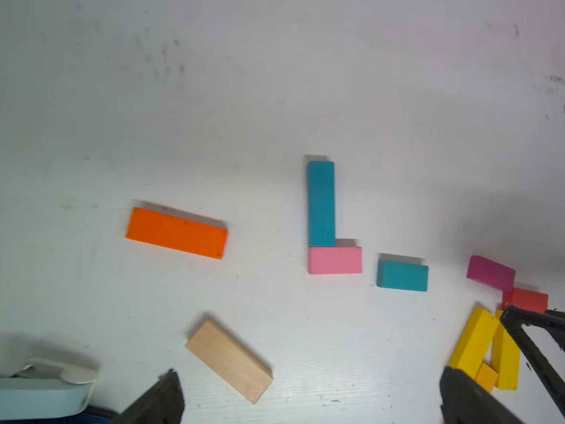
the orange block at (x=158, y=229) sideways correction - Left: 15.3 centimeters.
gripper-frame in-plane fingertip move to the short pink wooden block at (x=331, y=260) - Right: 1.7 centimeters; down: 6.8 centimeters.
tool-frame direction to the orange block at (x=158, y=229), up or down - Down.
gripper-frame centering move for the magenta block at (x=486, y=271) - Right: 21.8 centimeters; down: 10.5 centimeters.
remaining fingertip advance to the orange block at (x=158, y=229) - 16.9 centimeters.
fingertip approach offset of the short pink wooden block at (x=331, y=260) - 18.5 centimeters.
